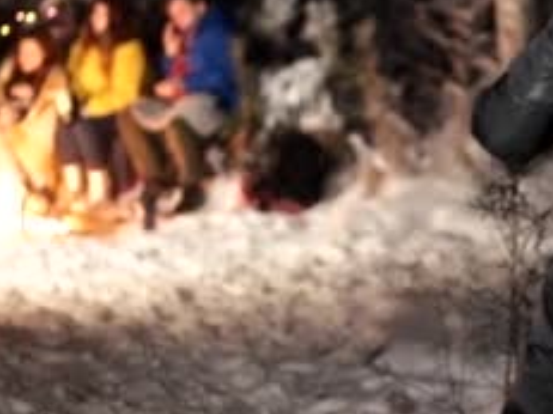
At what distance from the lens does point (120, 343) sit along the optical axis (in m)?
7.48

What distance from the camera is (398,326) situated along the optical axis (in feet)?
25.9

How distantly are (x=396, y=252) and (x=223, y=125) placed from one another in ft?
7.68

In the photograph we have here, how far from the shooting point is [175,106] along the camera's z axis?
11.3 m

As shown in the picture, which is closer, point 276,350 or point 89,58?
point 276,350

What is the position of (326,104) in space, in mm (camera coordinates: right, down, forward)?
(434, -891, 12250)

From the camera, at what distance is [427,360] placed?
7142 millimetres

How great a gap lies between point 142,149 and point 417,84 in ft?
18.8

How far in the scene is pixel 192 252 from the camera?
32.3ft

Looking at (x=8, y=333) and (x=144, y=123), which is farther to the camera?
(x=144, y=123)

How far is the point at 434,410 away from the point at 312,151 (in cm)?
535

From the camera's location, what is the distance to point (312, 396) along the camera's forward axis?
22.2 feet

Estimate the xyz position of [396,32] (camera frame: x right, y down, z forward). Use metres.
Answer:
(1.59, -2.32, 18.70)

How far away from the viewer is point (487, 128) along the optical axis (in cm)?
302

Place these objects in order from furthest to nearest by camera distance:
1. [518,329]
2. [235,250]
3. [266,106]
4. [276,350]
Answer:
1. [266,106]
2. [235,250]
3. [276,350]
4. [518,329]

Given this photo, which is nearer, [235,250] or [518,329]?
[518,329]

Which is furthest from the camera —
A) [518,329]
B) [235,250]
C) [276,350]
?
[235,250]

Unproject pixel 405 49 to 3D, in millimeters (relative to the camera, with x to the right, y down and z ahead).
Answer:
(1674, -2049, 18276)

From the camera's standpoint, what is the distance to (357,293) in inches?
344

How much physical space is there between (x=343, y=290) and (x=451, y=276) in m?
0.73

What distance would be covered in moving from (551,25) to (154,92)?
29.0 feet

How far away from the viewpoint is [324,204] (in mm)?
11405

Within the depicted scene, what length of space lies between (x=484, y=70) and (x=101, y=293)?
19.6 feet
